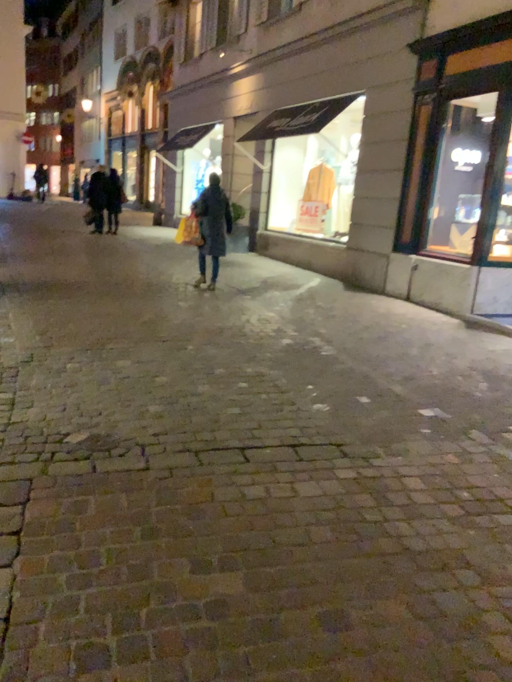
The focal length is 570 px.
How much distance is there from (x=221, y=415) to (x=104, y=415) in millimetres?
672

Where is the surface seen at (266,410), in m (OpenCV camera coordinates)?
(0.07, 0.47, 3.51)

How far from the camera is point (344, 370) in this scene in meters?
4.41

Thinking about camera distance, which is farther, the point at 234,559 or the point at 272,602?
the point at 234,559

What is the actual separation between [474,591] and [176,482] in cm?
129

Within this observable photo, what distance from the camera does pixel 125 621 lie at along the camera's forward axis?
1.74m

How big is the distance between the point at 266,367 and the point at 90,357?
1.30 metres

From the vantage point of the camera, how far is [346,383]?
13.5 feet

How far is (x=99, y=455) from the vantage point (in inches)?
109

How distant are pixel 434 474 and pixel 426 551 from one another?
27.9 inches

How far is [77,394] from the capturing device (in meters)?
3.49

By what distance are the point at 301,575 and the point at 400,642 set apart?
1.30 ft

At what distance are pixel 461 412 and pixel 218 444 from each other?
5.80ft

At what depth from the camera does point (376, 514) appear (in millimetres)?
2443

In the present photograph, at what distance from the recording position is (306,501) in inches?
98.4

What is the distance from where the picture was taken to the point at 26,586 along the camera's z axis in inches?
73.1

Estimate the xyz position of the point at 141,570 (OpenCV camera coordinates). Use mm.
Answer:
(-392, 818, 1964)

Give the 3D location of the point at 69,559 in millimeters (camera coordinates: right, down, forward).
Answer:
(-650, 792, 1992)

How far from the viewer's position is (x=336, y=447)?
307 centimetres
